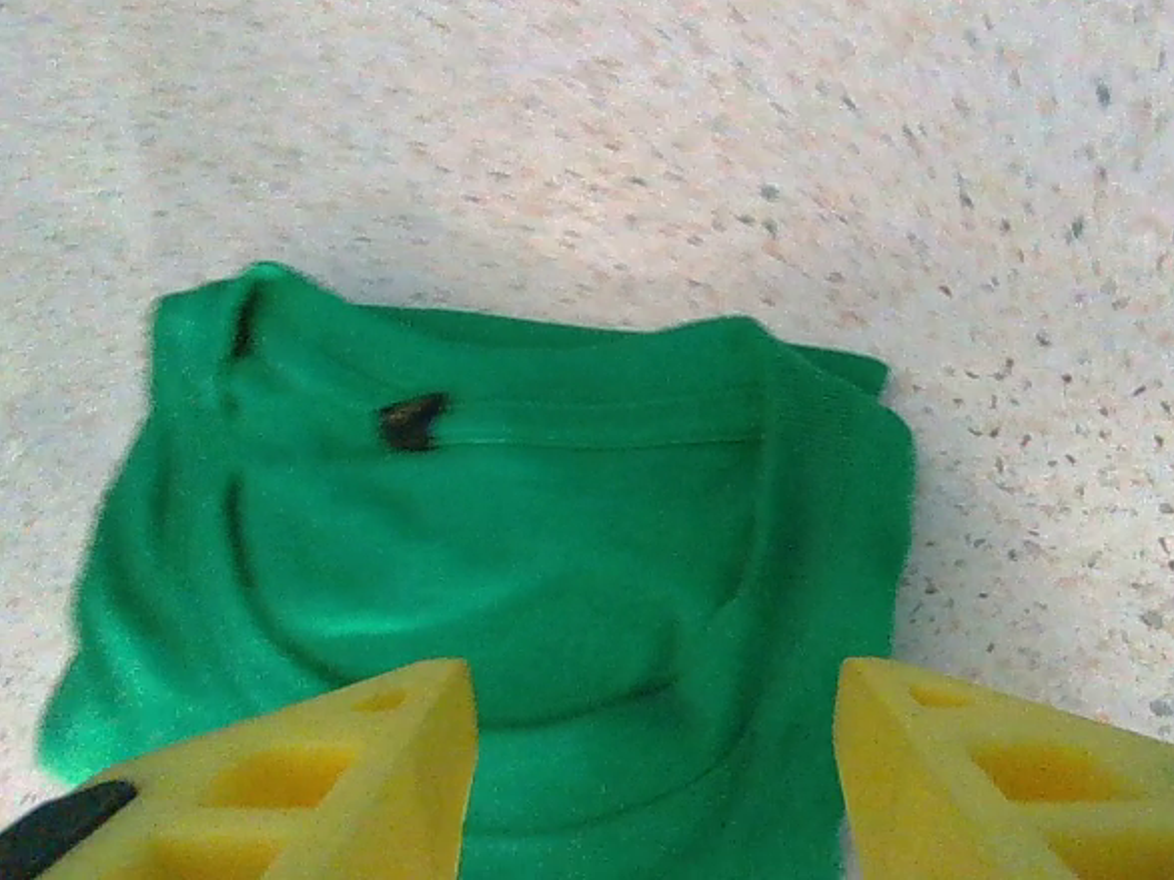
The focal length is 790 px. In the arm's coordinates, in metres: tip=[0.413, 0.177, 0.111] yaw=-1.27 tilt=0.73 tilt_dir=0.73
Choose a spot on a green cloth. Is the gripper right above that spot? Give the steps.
Green cloth: pixel (650, 528)
Where the gripper would land: (755, 651)
Error right in the image ~ -0.018 m
Error up in the image ~ 0.021 m
Image right, in the arm's axes = (cos(yaw), sin(yaw)) = (cos(-1.27), sin(-1.27)) = (0.296, -0.955)
Image up, in the arm's axes = (-sin(yaw), cos(yaw)) = (0.955, 0.296)
Move = error right * image right + error up * image up = -0.018 * (0.296, -0.955) + 0.021 * (0.955, 0.296) = (0.015, 0.023) m
Goal = tip + move = (0.413, 0.177) + (0.015, 0.023) = (0.428, 0.200) m
Distance to move = sqrt(0.015**2 + 0.023**2) = 0.027 m
Lined up (within 0.02 m)? 0.027 >= 0.02, so no
